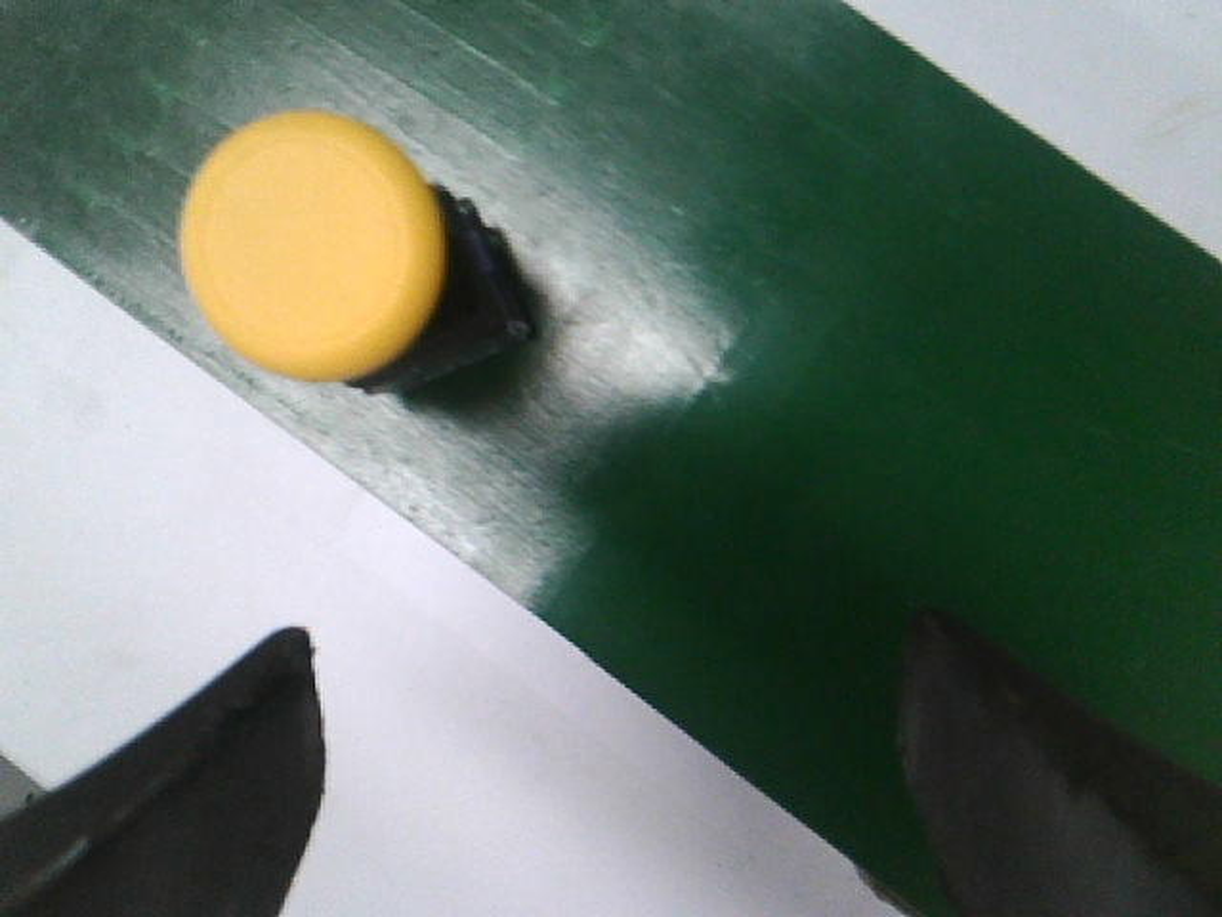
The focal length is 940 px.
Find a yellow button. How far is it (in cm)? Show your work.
Position in the image: (312, 239)
Opposite edges: (312, 111), (312, 379)
Apparent size = 379 - 111 = 268 px
Physical size ≈ 3.8 cm
Depth = focal length × physical size / apparent size = 940 × 3.8 / 268 = 13.3 cm
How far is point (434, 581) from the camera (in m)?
0.28
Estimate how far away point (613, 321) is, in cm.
20.7
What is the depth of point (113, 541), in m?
0.29
